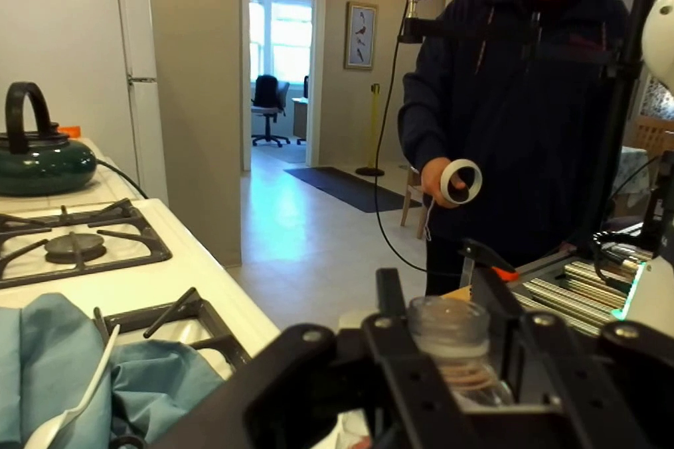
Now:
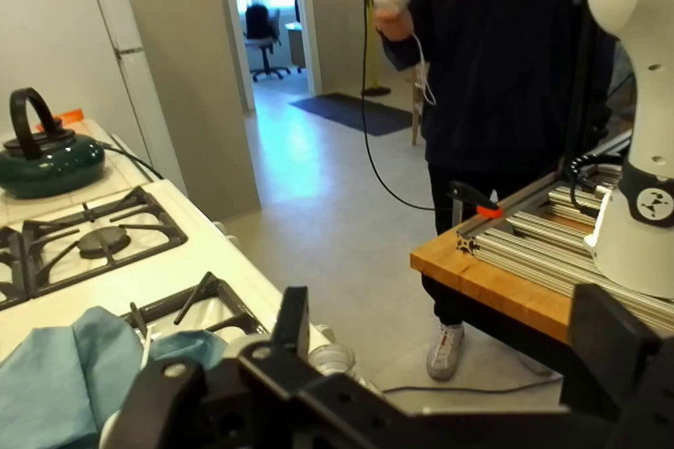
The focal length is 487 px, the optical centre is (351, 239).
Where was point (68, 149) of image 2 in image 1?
[58, 151]
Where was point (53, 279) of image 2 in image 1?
[7, 276]
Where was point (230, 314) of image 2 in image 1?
[210, 336]
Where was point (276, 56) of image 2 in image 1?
[278, 125]
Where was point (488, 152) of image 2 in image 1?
[492, 227]
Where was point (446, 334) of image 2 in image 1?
hidden
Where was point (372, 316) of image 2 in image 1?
hidden
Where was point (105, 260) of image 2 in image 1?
[73, 265]
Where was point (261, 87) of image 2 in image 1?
[259, 152]
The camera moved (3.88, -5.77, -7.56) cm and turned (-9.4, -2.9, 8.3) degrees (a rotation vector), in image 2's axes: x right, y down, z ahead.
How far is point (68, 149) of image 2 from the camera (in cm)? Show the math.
Same point in image 1: (58, 151)
Lens distortion: small
With the camera's turn undone = (58, 151) rotated by (9.4, 2.9, -8.3) degrees = (65, 112)
Shift in y = 112 − 149 = -37 px
Pixels from centre = 112 − 239 = -127 px
Depth = (focal length × move down − pixels from centre × move ahead) / shift = (487 × (-5.77) − (-127) × (-7.56)) / (-37) = (-2809.99 − 960.12) / (-37) = -3770.11 / (-37) = 101.9 cm
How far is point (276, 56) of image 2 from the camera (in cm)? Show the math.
Same point in image 1: (278, 125)
Lens distortion: small
With the camera's turn undone = (278, 125) rotated by (9.4, 2.9, -8.3) degrees = (278, 49)
Shift in y = 49 − 56 = -7 px, too small to triangulate
Estimated depth ≈ 621.3 cm
